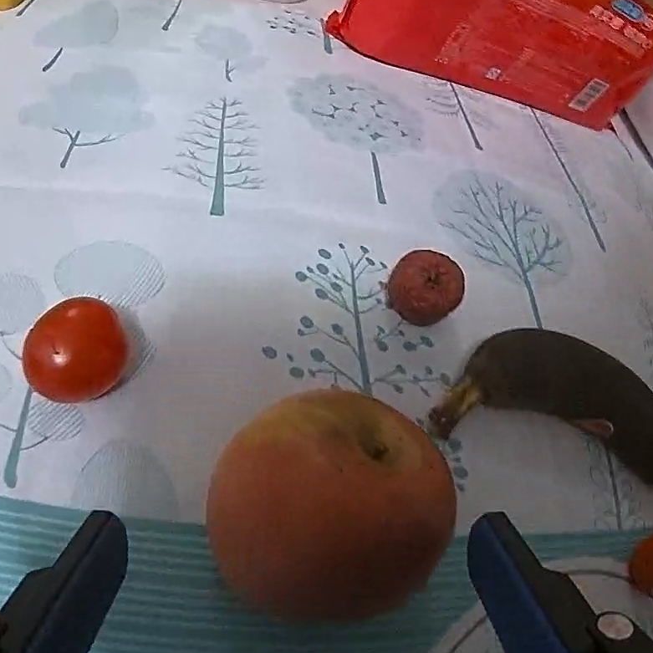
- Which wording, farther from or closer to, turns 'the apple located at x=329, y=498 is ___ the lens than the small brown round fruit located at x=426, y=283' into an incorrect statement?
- Farther from
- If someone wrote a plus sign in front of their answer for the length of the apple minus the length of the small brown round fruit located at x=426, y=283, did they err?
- No
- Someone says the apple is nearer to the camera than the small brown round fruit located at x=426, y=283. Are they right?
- Yes
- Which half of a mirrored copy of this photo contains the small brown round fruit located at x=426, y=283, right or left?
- Left
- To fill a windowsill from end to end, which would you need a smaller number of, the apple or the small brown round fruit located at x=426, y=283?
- The apple
